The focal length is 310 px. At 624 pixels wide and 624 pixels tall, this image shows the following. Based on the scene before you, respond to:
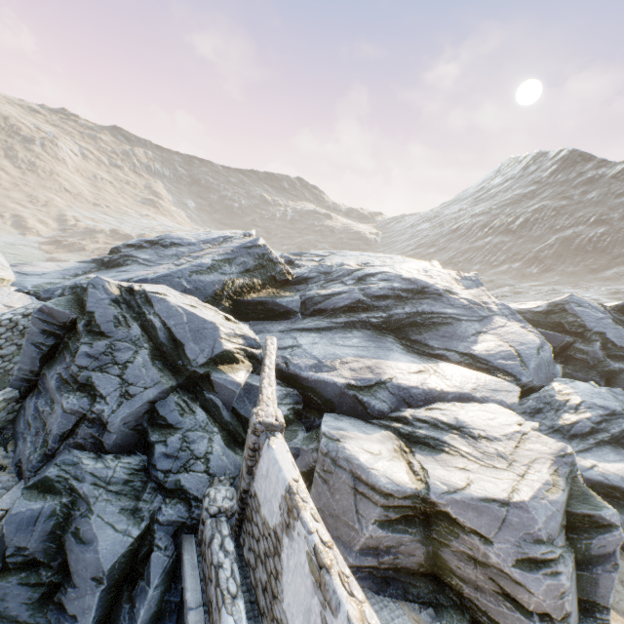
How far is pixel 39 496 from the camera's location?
6949 millimetres

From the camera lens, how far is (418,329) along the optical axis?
1595 cm

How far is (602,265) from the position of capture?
66875 mm

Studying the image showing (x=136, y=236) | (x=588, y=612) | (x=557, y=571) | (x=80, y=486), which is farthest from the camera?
(x=136, y=236)

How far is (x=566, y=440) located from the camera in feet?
40.2

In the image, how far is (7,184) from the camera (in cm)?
7894

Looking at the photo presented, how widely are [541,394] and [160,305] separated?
16.5m

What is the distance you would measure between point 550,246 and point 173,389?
91044 millimetres

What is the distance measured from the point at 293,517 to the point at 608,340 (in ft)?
69.8

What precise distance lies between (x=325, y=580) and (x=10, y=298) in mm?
14688

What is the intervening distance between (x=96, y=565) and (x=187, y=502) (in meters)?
1.94

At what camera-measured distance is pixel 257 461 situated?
22.8 ft

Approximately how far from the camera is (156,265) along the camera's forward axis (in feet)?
49.4

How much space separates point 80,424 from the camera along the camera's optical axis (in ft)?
25.5

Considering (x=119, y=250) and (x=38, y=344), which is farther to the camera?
(x=119, y=250)

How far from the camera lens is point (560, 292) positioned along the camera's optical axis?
54.0 meters

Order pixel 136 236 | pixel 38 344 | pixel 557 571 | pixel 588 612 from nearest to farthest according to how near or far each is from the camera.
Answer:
pixel 557 571, pixel 588 612, pixel 38 344, pixel 136 236

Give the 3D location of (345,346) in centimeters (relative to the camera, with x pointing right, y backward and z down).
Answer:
(148, -1369, 152)

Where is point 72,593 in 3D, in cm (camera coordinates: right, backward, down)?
(-505, -658, 593)

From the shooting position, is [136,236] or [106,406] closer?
[106,406]

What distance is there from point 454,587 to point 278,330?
10.6 meters

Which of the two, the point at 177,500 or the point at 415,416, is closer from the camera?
the point at 177,500

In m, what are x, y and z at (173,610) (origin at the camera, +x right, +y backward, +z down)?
(-3.19, -7.16, 6.85)
